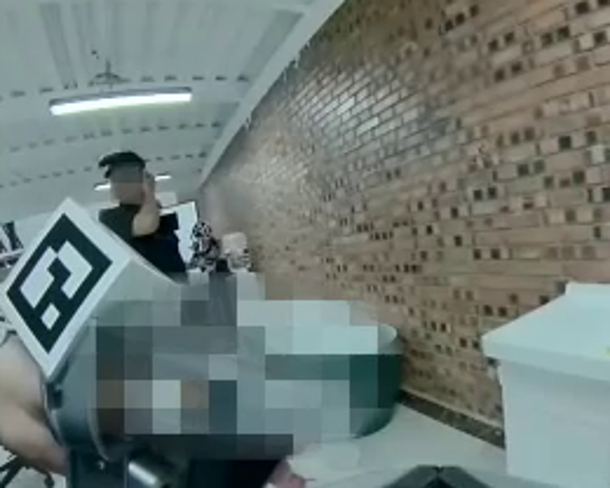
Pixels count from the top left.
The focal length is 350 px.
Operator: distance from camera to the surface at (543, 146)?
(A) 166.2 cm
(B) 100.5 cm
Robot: (B)
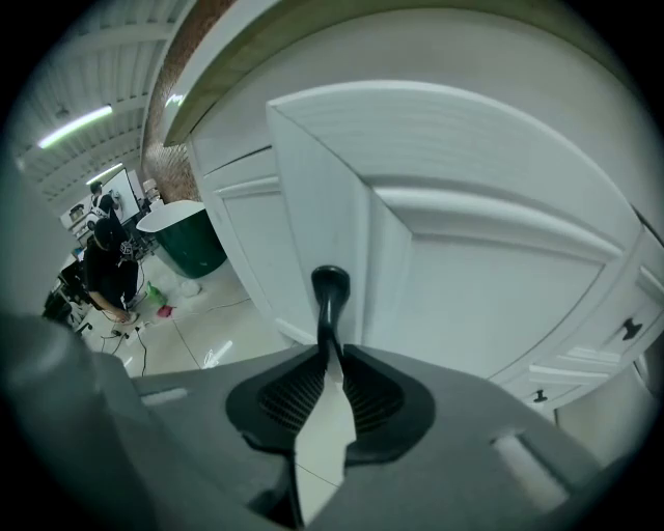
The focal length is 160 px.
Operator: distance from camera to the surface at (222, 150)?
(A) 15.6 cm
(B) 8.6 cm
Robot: (A)
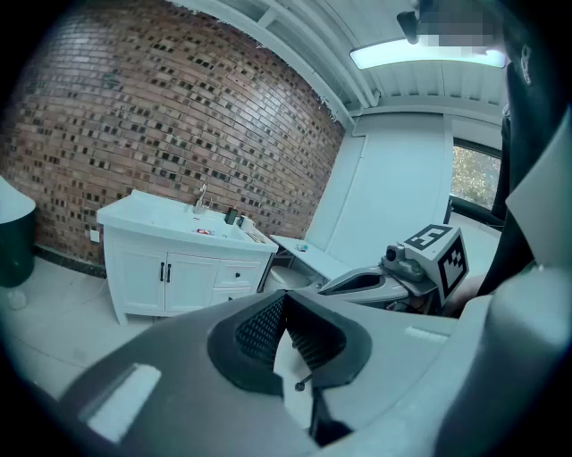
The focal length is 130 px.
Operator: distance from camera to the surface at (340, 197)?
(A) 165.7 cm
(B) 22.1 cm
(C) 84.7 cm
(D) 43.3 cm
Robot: (A)
